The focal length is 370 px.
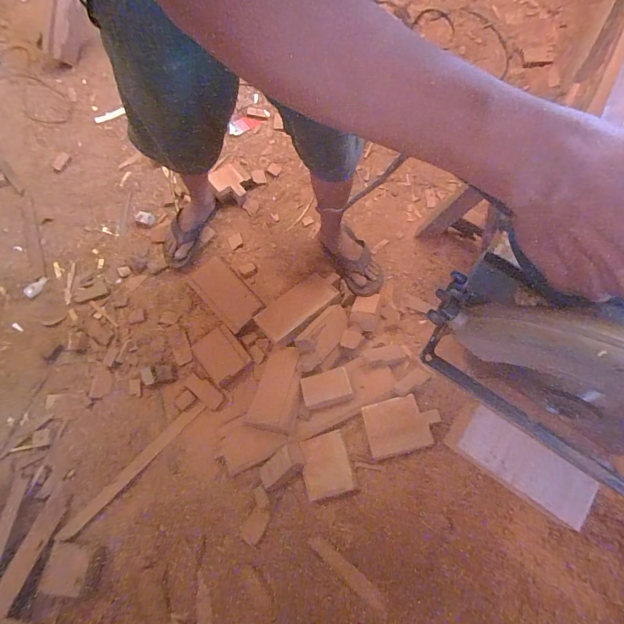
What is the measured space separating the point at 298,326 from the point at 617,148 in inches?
35.26

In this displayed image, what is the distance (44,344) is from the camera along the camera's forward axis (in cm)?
119.0

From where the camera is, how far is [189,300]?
1159mm

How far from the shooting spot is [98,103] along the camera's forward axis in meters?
1.432

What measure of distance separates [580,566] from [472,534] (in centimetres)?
17.3

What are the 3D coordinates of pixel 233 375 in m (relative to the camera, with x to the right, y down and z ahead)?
(-0.231, 0.186, 1.091)

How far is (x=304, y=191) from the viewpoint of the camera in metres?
1.264

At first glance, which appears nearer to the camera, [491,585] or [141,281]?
[491,585]

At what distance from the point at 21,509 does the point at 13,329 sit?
54.9 cm

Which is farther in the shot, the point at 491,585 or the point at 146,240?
the point at 146,240

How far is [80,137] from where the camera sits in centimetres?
140.5

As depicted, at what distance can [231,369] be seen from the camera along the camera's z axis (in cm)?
109.5

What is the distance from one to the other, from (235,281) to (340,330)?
1.221 ft

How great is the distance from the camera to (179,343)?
44.73 inches

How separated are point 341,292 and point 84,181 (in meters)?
1.035

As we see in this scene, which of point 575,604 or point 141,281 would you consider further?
point 141,281

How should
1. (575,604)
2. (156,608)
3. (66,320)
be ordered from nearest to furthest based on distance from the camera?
(575,604) < (156,608) < (66,320)

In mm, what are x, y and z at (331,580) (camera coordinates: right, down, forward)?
(47, 650, 898)

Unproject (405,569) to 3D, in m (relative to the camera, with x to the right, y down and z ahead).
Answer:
(0.201, 0.557, 0.801)

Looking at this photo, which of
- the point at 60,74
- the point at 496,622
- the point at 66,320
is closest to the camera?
the point at 496,622

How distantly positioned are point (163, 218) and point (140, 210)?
9.2cm

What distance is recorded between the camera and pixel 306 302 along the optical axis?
43.29 inches

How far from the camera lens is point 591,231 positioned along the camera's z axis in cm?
19.6
